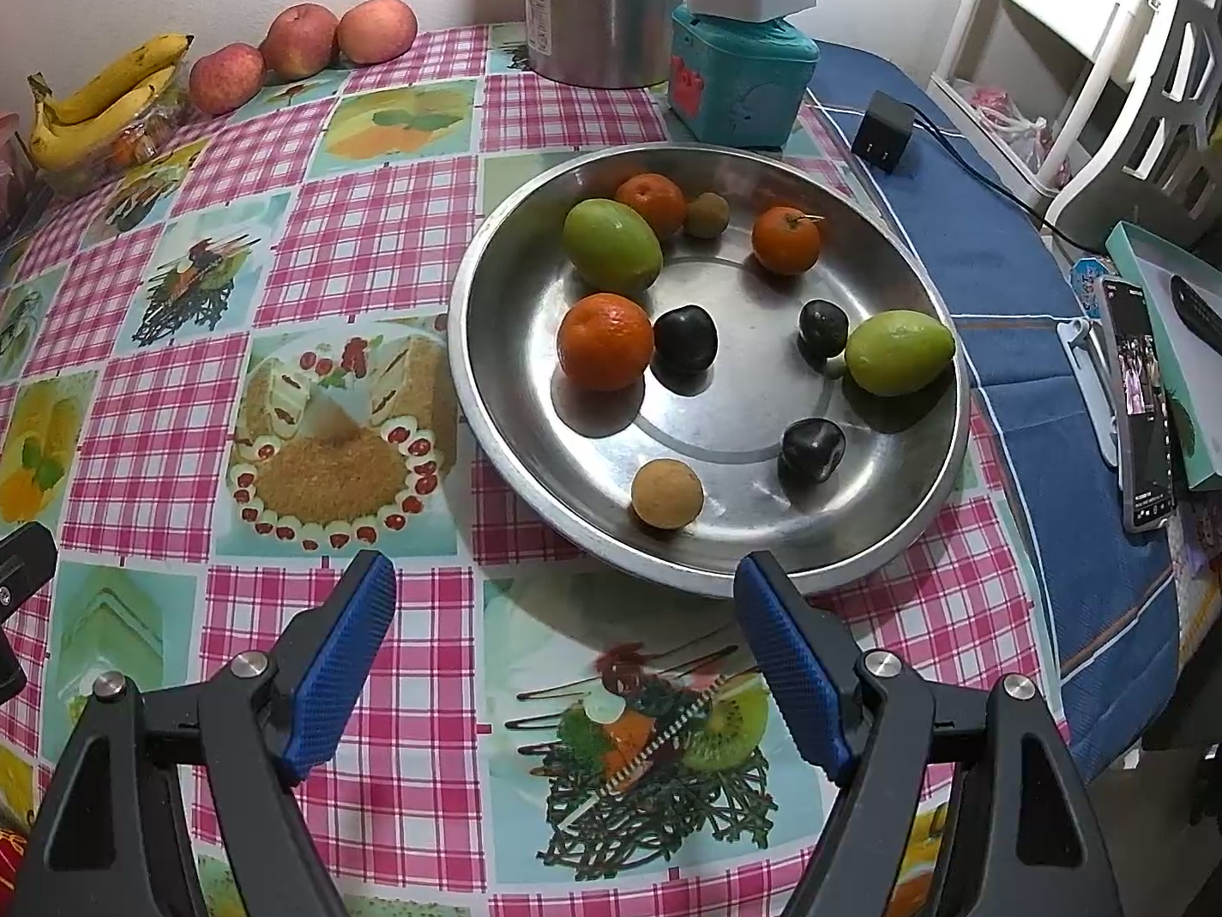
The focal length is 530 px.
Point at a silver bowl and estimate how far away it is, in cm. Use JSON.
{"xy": [570, 450], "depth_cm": 21.3}
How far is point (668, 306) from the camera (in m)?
0.246
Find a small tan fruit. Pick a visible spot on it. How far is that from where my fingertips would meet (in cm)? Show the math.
Where the fingertips would meet: at (565, 564), depth ≈ 12.9 cm
Small tan fruit: at (665, 493), depth ≈ 18.2 cm
Ahead = object depth - fingertip depth = 18.2 - 12.9 = 5.3 cm
Right of the fingertips ≈ 3.6 cm
Down from the fingertips ≈ -1.0 cm
Straight-line distance = √(ahead² + right² + down²) = √(5.3² + 3.6² + (-1.0)²) = 6.5 cm
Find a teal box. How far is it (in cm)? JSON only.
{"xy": [737, 79], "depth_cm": 25.2}
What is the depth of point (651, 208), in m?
0.240
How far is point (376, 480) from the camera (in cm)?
20.8
